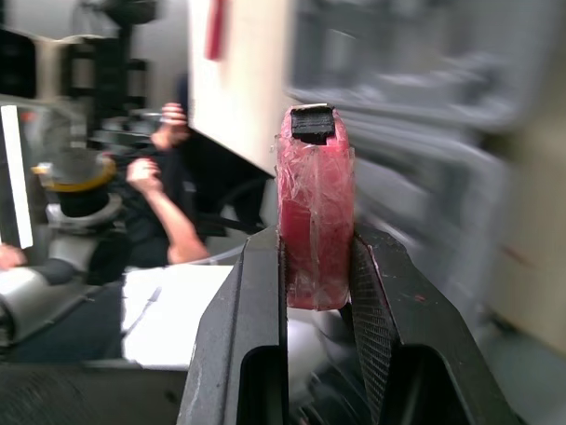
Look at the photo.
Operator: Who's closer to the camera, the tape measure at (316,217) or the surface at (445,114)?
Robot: The tape measure at (316,217).
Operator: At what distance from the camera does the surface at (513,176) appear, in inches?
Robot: ~5.7 inches.
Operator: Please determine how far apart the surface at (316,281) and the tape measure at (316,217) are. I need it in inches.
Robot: ~0.7 inches.
